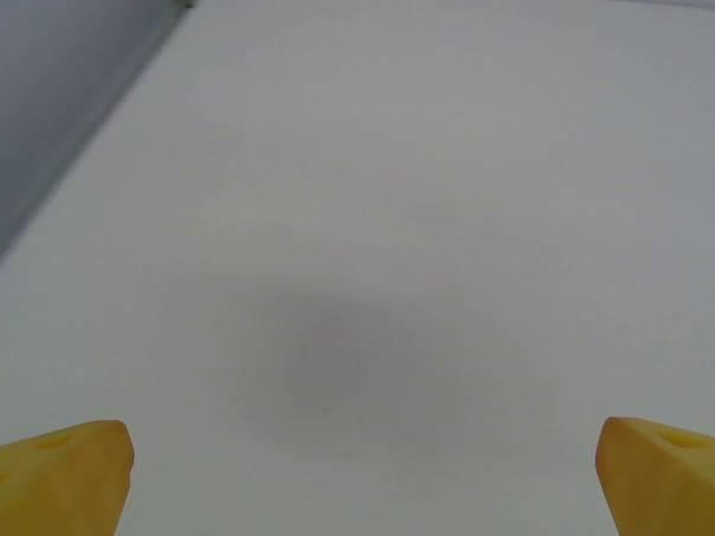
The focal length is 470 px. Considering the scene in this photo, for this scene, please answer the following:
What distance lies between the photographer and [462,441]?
22.2 cm

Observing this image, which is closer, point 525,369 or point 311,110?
point 525,369

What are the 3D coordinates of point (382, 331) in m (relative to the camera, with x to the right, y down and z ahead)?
(0.014, 0.035, 0.252)

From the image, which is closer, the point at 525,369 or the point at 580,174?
the point at 525,369

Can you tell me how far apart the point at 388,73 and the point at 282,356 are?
0.812ft

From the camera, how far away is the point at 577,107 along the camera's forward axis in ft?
1.158

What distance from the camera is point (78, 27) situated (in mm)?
390

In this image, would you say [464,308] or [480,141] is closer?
[464,308]

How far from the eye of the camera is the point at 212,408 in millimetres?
228

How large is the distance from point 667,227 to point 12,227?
0.413m

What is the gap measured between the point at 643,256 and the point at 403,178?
0.506ft

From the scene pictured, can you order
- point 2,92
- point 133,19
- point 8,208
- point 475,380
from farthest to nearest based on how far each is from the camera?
point 133,19, point 2,92, point 8,208, point 475,380

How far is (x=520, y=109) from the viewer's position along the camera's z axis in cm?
35.1

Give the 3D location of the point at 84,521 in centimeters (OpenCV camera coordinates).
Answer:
(-4.7, 4.4, 7.8)

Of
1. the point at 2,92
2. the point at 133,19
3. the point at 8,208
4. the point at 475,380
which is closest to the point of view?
the point at 475,380

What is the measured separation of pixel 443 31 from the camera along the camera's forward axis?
404mm

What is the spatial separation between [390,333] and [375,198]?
0.095 metres

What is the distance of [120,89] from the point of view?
0.359 metres

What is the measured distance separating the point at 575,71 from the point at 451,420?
0.305 metres

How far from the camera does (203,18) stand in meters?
0.412

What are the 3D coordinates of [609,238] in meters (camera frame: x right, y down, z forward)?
(0.155, -0.018, 0.288)

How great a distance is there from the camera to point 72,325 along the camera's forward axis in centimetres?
25.1

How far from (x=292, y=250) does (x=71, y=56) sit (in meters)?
0.275
